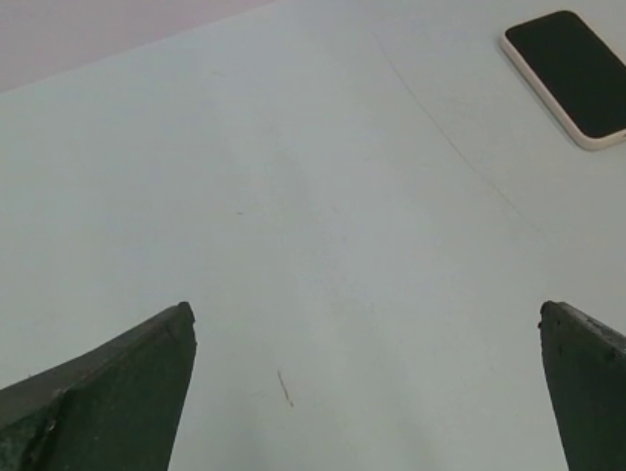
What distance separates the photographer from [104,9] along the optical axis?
542mm

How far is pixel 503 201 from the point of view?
0.417m

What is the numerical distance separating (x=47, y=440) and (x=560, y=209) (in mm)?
386

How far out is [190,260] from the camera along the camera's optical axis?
43.6 centimetres

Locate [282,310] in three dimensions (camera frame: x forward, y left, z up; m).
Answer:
(0.401, 0.019, -0.050)

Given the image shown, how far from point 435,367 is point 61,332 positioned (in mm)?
255

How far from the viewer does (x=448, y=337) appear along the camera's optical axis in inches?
14.49

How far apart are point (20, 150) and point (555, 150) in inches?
17.41

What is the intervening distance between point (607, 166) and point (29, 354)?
430 mm

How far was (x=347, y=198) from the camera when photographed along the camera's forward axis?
44.3cm

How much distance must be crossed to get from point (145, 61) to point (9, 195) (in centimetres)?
17.1

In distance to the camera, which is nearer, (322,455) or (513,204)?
(322,455)

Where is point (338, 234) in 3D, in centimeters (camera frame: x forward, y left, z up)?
(42.7, -1.9, 0.0)

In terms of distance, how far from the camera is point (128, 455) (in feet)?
0.381

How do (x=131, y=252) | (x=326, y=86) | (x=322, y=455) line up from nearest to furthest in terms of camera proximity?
(x=322, y=455) < (x=131, y=252) < (x=326, y=86)

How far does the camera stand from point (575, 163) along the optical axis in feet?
1.395

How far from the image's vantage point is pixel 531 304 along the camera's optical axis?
370 mm

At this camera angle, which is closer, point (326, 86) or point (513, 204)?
point (513, 204)

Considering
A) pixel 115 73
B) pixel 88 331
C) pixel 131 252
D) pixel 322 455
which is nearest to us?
pixel 322 455

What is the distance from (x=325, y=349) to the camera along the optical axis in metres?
0.379

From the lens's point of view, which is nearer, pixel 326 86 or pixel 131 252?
pixel 131 252

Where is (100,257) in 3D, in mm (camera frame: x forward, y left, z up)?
(452, 155, -16)
